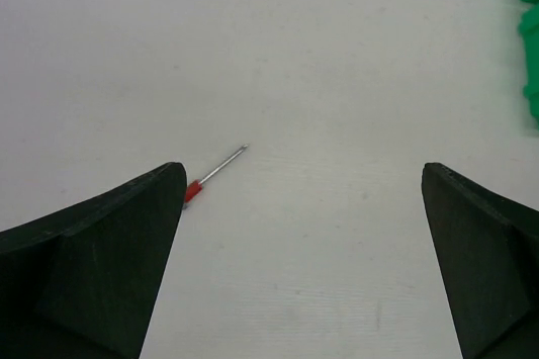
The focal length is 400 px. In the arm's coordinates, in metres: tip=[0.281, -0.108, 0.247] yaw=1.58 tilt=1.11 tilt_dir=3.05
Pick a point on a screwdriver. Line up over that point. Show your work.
Screwdriver: at (195, 187)
Spot straight below the gripper: (261, 197)
Gap right in the picture ≈ -0.063 m
Gap up in the picture ≈ 0.009 m
Picture right, in the arm's axes = (cos(yaw), sin(yaw)) = (cos(1.58), sin(1.58)) = (-0.009, 1.000)
Picture up, in the arm's axes = (-sin(yaw), cos(yaw)) = (-1.000, -0.009)
Move = gap right × picture right + gap up × picture up = -0.063 × (-0.009, 1.000) + 0.009 × (-1.000, -0.009) = (-0.008, -0.063) m
Goal = tip + move = (0.281, -0.108) + (-0.008, -0.063) = (0.273, -0.171) m
Length of the move = √((-0.008)² + (-0.063)²) = 0.064 m
Lined up already (within 0.02 m)? 0.064 ≥ 0.02, so no
